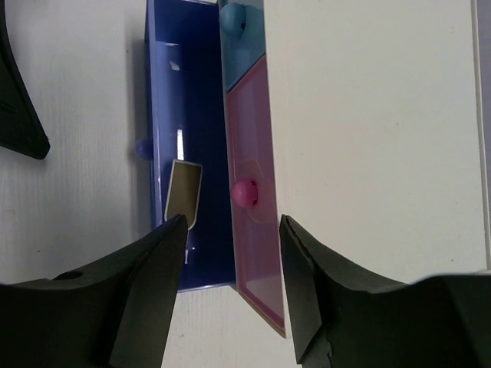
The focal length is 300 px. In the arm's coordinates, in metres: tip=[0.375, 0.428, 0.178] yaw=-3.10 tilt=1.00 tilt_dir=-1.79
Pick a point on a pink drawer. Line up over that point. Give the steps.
Pink drawer: at (255, 216)
Where the gripper would land: (233, 221)
Error right in the image ≈ 0.025 m
Error up in the image ≈ 0.001 m
Image right, in the arm's axes = (cos(yaw), sin(yaw)) = (cos(-3.10), sin(-3.10)) = (-0.999, -0.042)
Image up, in the arm's axes = (-sin(yaw), cos(yaw)) = (0.042, -0.999)
Move = error right × image right + error up × image up = 0.025 × (-0.999, -0.042) + 0.001 × (0.042, -0.999) = (-0.025, -0.002) m
New position = tip + move = (0.375, 0.428) + (-0.025, -0.002) = (0.350, 0.426) m
Distance to move = √((-0.025)² + (-0.002)²) = 0.025 m
Already lined up (within 0.02 m)? 0.025 ≥ 0.02, so no
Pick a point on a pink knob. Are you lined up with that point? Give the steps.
Pink knob: at (244, 189)
Where the gripper would land: (233, 221)
Error right in the image ≈ 0.018 m
Error up in the image ≈ 0.017 m
Image right, in the arm's axes = (cos(yaw), sin(yaw)) = (cos(-3.10), sin(-3.10)) = (-0.999, -0.042)
Image up, in the arm's axes = (-sin(yaw), cos(yaw)) = (0.042, -0.999)
Move = error right × image right + error up × image up = 0.018 × (-0.999, -0.042) + 0.017 × (0.042, -0.999) = (-0.017, -0.018) m
New position = tip + move = (0.375, 0.428) + (-0.017, -0.018) = (0.358, 0.410) m
Distance to move = √((-0.017)² + (-0.018)²) = 0.025 m
Lined up (within 0.02 m)? 0.025 ≥ 0.02, so no
